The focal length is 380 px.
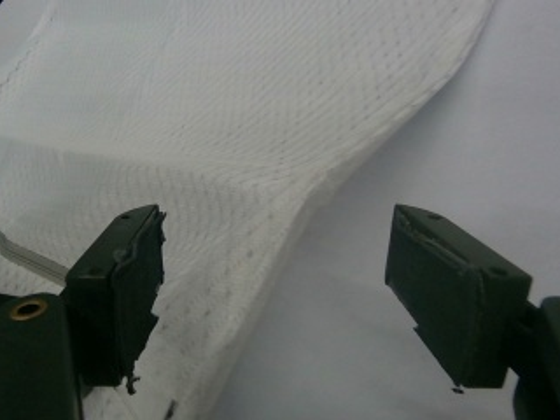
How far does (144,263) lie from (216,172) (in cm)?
11.0

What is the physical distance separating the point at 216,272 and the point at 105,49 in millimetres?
223

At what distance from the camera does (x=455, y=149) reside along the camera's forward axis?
16.2 cm

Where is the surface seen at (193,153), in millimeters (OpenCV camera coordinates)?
(-48, -31, 205)

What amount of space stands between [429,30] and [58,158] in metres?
0.234

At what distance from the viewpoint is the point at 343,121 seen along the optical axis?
0.183m

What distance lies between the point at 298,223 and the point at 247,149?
0.178 ft

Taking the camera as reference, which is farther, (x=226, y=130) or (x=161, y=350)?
(x=226, y=130)

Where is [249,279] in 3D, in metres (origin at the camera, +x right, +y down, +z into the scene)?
(-0.013, 0.029, 0.157)

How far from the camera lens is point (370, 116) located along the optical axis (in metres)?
0.180

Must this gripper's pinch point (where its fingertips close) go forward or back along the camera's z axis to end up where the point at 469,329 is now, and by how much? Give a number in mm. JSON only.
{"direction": "back", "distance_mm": 39}

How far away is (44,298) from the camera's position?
0.212ft

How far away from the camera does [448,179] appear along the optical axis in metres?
0.157

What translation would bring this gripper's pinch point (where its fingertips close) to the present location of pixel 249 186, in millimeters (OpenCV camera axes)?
(-12, -17, 63)

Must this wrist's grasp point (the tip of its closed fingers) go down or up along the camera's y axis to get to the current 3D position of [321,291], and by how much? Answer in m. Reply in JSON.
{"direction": "down", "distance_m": 0.026}

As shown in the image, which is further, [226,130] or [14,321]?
[226,130]

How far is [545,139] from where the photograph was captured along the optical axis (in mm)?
152

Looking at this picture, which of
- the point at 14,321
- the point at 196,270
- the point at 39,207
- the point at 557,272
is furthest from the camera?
the point at 39,207

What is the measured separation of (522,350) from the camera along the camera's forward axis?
6.9 cm

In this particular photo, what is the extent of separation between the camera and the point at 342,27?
0.208 metres

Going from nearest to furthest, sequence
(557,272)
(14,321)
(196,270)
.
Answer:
(14,321), (557,272), (196,270)

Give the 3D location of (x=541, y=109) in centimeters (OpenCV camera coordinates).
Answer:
(10.1, -3.9, 15.7)

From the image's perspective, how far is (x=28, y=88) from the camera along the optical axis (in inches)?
11.92

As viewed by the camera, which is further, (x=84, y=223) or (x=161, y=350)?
(x=84, y=223)

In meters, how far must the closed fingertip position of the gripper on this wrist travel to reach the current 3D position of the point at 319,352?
0.059

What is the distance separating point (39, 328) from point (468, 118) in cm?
16.8
